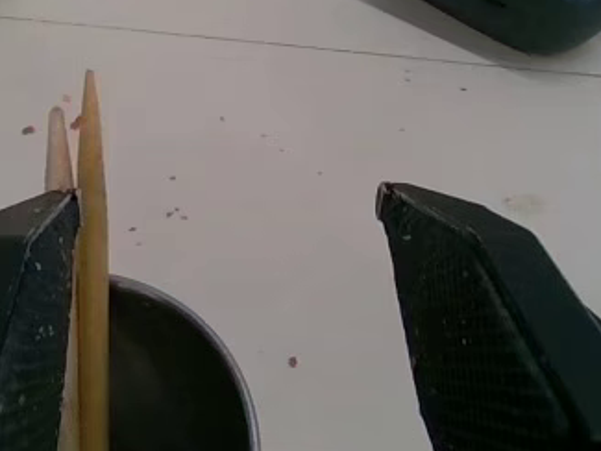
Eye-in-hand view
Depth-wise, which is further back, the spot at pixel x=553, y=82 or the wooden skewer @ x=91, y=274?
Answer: The spot at pixel x=553, y=82
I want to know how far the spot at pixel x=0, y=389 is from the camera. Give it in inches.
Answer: 2.4 inches
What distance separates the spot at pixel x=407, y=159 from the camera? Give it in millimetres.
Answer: 260 millimetres
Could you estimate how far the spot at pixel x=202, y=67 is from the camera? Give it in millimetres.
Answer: 282 millimetres
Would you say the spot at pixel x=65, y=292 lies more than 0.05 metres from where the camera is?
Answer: Yes
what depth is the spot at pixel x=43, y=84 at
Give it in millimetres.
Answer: 272 millimetres
